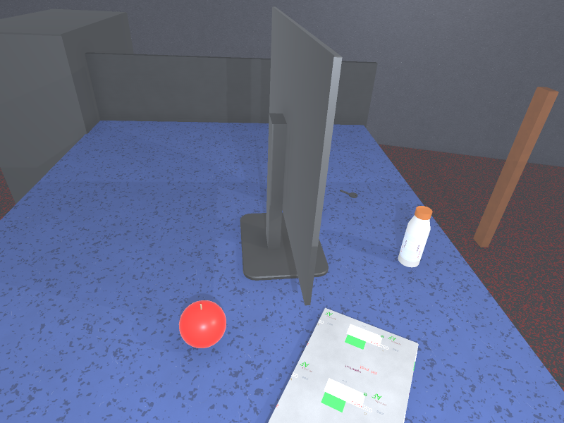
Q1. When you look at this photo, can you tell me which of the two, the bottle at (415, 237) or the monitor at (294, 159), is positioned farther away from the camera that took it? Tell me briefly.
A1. The bottle is farther.

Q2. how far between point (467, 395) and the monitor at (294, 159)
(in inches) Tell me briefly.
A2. 16.7 inches

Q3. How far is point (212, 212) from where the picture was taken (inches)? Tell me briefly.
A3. About 34.7 inches from the camera.

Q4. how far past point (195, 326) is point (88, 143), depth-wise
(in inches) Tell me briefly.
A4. Point (88, 143) is farther by 25.7 inches.

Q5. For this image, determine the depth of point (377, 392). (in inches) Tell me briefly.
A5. Its depth is about 19.8 inches.

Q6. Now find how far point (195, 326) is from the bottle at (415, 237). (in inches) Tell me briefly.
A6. It's about 17.3 inches.

